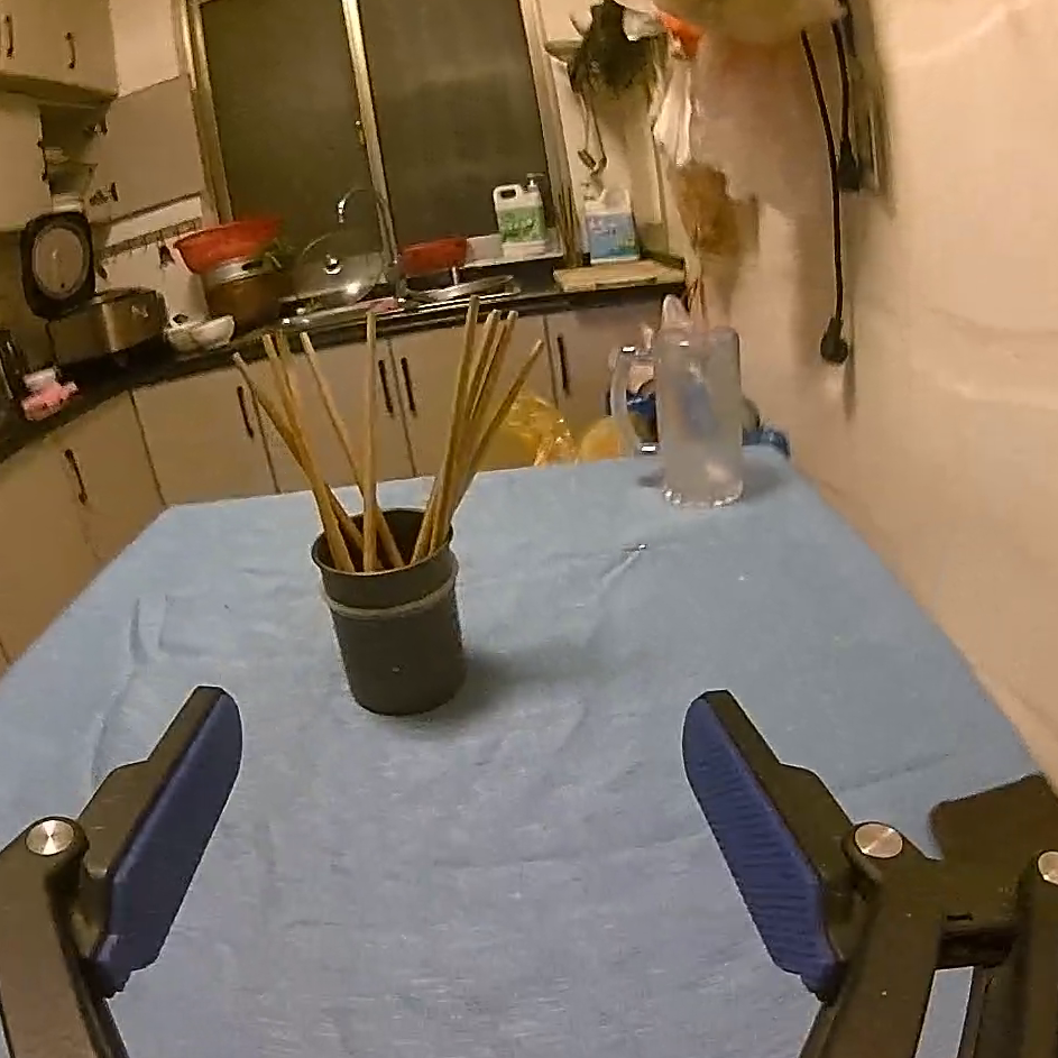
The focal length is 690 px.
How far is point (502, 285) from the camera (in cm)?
170.1
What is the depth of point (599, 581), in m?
0.504
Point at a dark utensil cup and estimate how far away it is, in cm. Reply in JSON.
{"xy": [395, 619], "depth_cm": 36.9}
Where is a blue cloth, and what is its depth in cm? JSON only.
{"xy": [463, 949], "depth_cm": 24.6}
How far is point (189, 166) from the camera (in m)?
1.899
